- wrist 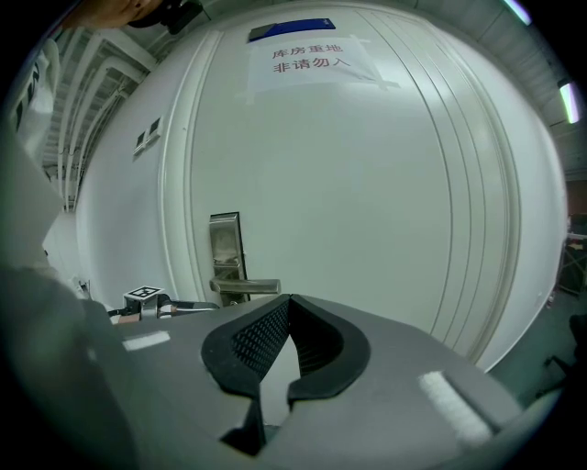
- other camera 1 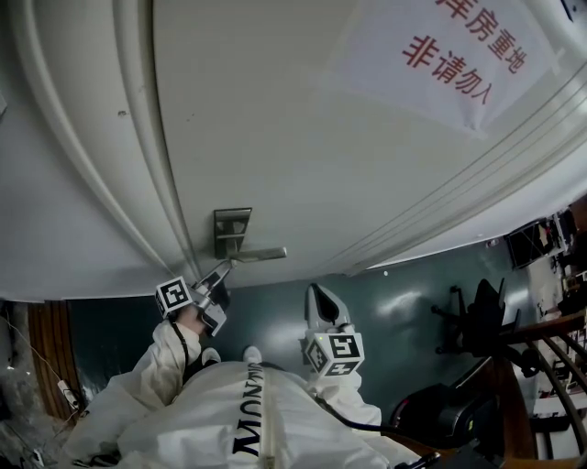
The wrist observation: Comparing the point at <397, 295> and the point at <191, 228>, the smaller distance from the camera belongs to the point at <397, 295>.
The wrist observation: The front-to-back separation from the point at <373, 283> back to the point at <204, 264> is 2.0 inches.
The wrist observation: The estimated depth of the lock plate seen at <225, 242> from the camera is 10.0 inches.
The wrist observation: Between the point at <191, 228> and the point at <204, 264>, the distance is 3.4 inches.
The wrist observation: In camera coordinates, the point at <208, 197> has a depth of 10.3 inches.
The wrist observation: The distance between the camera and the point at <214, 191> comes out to 10.1 inches.
